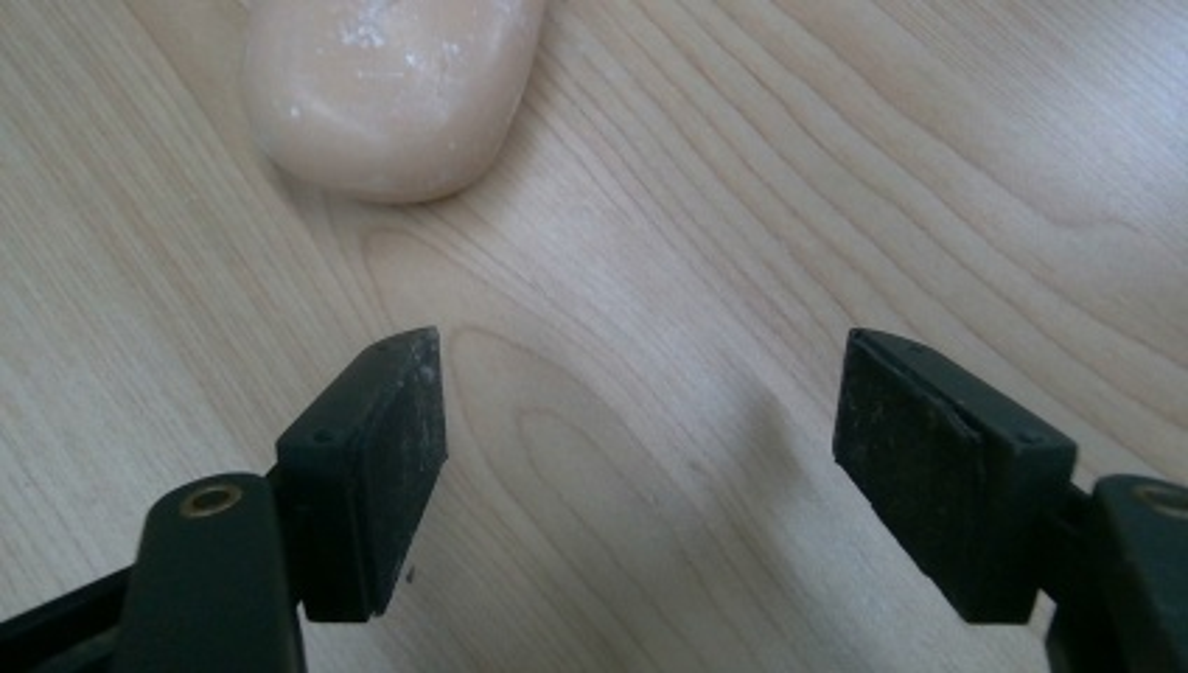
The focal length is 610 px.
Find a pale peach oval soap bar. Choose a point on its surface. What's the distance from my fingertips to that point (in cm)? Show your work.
Where the fingertips would meet: pixel (641, 371), depth ≈ 11.2 cm
Pale peach oval soap bar: pixel (385, 79), depth ≈ 11.1 cm
Forward = object depth - fingertip depth = 11.1 - 11.2 = -0.1 cm
Right of the fingertips ≈ -4.7 cm
Down from the fingertips ≈ -5.3 cm
Total distance = sqrt(forward^2 + right^2 + down^2) = sqrt((-0.1)^2 + (-4.7)^2 + (-5.3)^2) = 7.1 cm
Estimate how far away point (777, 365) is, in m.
0.125
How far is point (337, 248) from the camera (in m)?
0.129
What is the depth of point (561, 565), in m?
0.113
